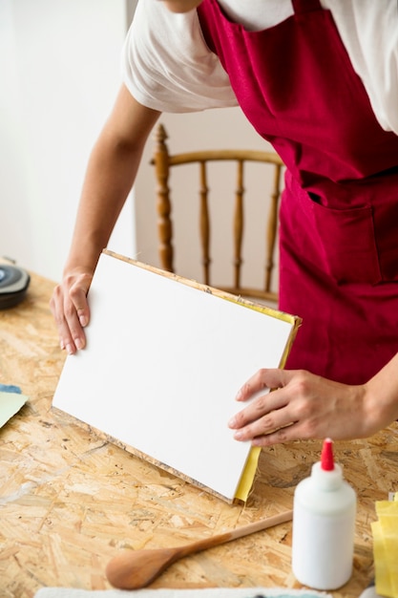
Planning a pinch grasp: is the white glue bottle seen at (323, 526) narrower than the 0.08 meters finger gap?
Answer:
yes
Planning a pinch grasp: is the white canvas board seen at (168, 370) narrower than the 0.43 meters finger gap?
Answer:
yes
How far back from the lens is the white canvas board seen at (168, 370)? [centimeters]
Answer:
Approximately 133 centimeters.
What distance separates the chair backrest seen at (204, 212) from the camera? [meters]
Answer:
Somewhere near 2.18 meters.
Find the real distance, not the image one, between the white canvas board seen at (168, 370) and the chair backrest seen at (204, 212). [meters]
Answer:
I get 0.89 meters.
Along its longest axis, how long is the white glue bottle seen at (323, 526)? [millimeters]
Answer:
It measures roughly 152 millimeters.
